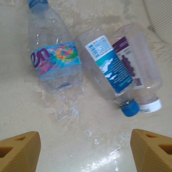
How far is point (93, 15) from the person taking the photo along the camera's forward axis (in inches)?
11.38

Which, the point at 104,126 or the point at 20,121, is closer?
the point at 20,121

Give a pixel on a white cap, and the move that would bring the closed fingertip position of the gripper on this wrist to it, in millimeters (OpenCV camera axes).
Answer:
(150,106), offset (114, 2, 152)

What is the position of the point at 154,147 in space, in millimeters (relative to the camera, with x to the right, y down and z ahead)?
(33, 29, 67)

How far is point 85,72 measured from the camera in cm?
25.4

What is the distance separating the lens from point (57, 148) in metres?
0.225

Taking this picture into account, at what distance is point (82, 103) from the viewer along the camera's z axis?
0.828 ft

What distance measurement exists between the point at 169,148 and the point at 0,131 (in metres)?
0.214

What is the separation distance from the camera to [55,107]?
234 millimetres

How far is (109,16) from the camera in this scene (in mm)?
304

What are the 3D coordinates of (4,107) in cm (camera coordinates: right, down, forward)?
(-12.2, 3.3, 20.6)

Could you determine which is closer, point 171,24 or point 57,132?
point 57,132

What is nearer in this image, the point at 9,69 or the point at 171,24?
the point at 9,69

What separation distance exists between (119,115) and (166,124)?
4.97 inches

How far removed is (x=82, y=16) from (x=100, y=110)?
0.191 metres

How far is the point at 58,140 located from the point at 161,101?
9.64 inches

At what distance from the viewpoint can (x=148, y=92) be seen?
9.72 inches

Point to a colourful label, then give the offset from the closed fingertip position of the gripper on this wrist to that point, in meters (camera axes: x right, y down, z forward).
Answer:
(54,59), offset (-0.043, -0.071, 0.098)

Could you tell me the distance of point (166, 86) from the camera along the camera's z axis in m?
0.336
